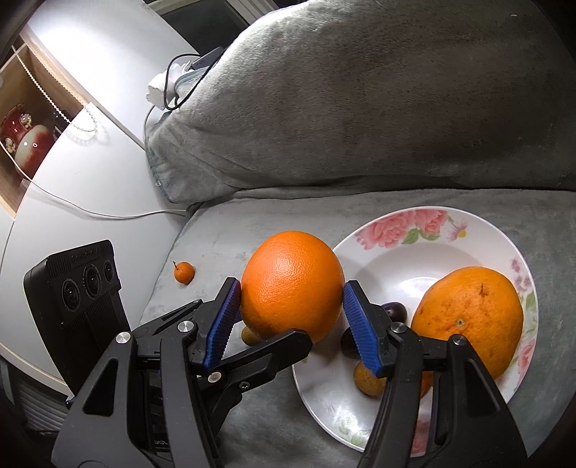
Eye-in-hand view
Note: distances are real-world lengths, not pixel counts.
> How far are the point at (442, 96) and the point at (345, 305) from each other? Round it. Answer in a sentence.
The straight-line distance between the point at (442, 96) and the point at (345, 305) is 15 cm.
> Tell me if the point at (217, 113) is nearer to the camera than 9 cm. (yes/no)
no
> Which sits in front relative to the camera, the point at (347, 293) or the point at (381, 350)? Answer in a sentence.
Comparing the point at (347, 293) with the point at (381, 350), the nearer to the camera is the point at (381, 350).
